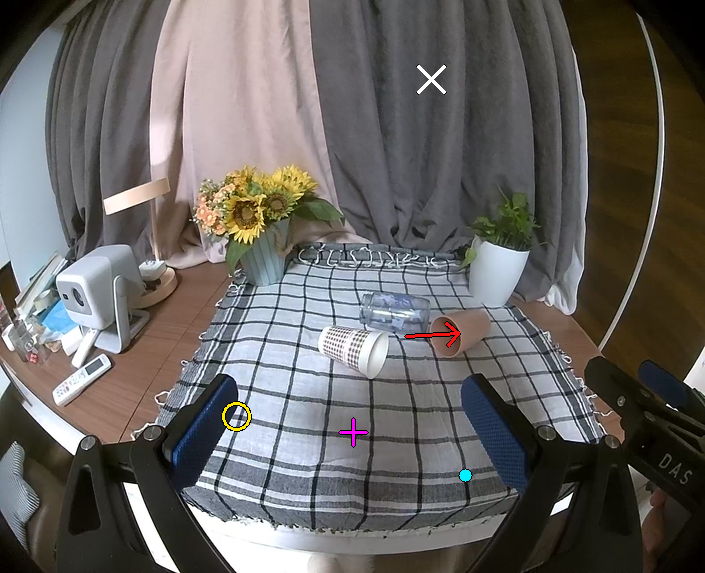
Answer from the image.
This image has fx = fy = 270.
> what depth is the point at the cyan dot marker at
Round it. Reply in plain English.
The point at the cyan dot marker lies at roughly 26cm from the camera.
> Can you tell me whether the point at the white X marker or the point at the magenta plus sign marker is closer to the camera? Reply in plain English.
Looking at the point at the white X marker and the point at the magenta plus sign marker, what sits nearer the lens is the point at the magenta plus sign marker.
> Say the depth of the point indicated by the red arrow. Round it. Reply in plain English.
Along the camera's viewing axis, the point indicated by the red arrow is 44cm out.
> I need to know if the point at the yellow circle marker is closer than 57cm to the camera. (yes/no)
Yes.
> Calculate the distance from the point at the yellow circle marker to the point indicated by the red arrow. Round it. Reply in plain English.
The straight-line distance between the point at the yellow circle marker and the point indicated by the red arrow is 38cm.
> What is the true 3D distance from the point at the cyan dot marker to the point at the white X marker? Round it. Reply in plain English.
As the crow flies, the point at the cyan dot marker to the point at the white X marker is 78cm.
